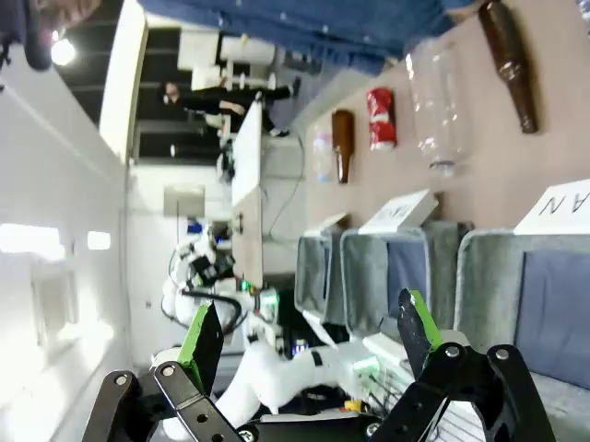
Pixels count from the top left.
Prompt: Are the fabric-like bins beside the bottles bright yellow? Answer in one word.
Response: No

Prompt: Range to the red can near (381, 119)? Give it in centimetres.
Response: Somewhere near 67.6 centimetres.

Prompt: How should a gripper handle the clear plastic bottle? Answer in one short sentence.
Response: Grip it gently around the middle so the thin plastic doesn't crumple.

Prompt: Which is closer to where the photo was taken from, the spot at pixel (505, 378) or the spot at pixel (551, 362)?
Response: It looks like the spot at pixel (505, 378) is nearer.

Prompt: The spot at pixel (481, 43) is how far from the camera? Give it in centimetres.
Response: It's roughly 42.7 centimetres from the lens.

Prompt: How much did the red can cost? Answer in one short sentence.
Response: The photo can't tell us the can's price.

